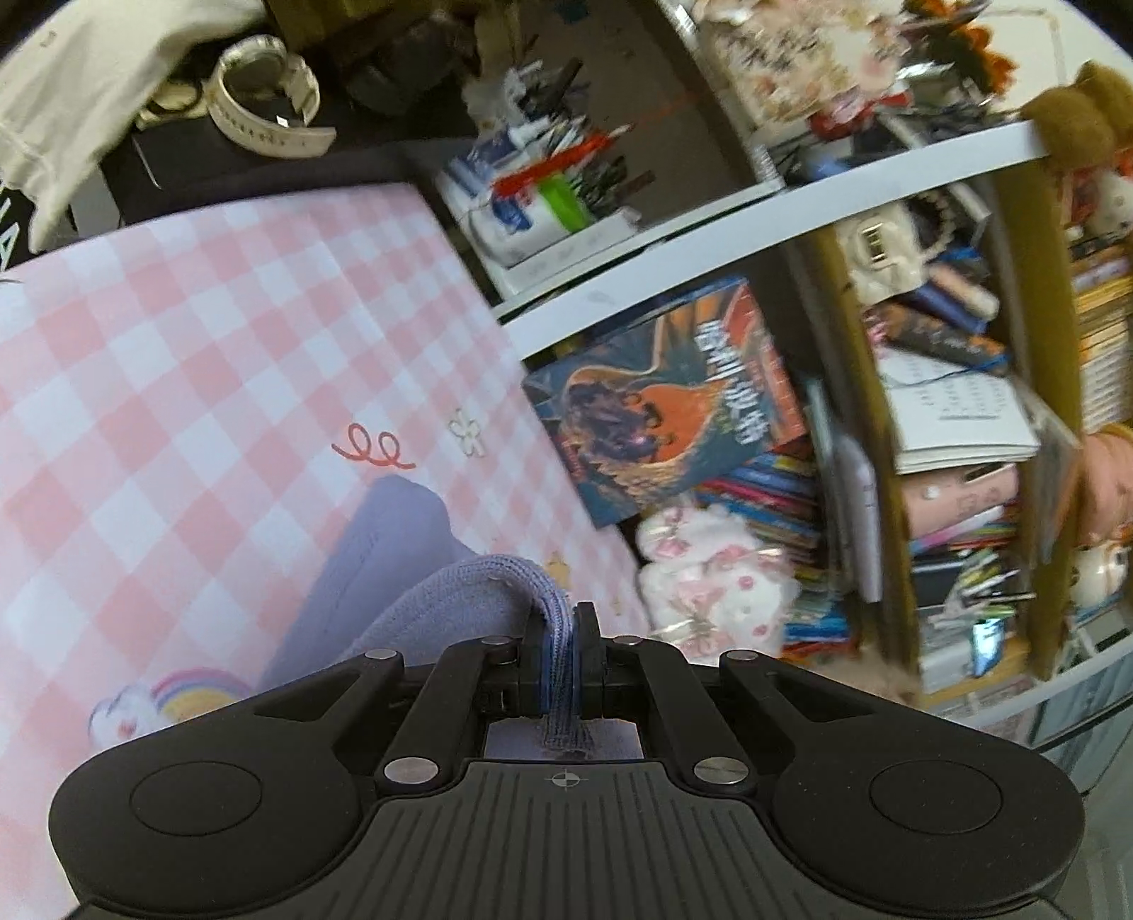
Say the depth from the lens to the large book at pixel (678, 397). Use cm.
48.0 cm
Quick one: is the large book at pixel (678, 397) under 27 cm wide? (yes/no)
Yes
